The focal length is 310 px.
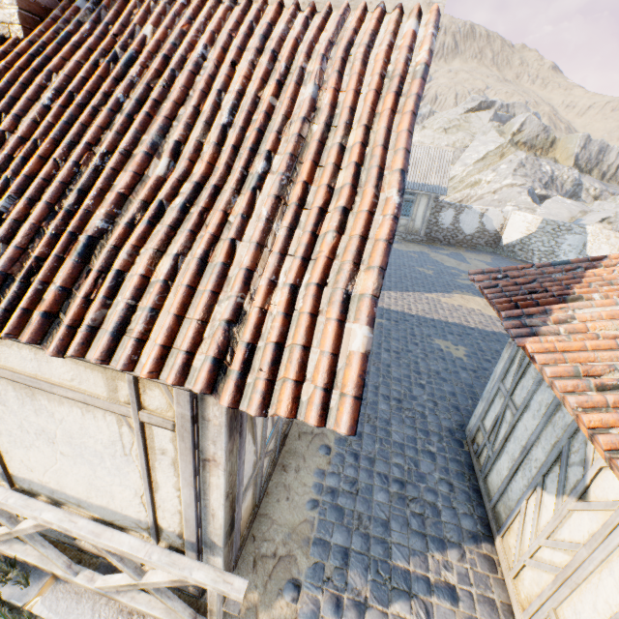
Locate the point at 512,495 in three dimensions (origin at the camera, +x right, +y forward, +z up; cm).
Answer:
(272, 416, -250)

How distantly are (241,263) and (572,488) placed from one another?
3.99 meters

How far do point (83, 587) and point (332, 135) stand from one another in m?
5.08

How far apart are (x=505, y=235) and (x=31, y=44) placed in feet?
87.2

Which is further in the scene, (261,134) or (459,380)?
(459,380)

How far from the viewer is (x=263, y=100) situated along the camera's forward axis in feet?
9.52

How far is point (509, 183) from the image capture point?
29250mm

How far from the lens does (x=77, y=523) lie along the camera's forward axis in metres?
2.78

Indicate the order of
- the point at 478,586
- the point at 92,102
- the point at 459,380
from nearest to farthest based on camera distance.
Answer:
1. the point at 92,102
2. the point at 478,586
3. the point at 459,380

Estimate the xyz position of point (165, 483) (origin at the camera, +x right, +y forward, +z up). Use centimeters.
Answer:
(-125, 270, -151)

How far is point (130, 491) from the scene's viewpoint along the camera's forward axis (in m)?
2.90

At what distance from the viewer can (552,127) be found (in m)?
64.0

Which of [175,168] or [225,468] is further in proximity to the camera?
[175,168]

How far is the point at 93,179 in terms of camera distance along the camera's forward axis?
270 centimetres

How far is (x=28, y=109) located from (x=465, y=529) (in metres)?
7.26

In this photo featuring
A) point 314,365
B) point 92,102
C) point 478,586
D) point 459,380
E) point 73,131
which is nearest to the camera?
point 314,365

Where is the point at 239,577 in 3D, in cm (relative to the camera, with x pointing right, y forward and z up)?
(-58, 256, -222)

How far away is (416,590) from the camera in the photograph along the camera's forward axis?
12.0ft

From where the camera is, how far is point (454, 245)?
77.5 ft

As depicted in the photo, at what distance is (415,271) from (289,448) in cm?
1281

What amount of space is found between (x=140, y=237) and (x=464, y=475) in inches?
230

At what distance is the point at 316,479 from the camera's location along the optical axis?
4758mm
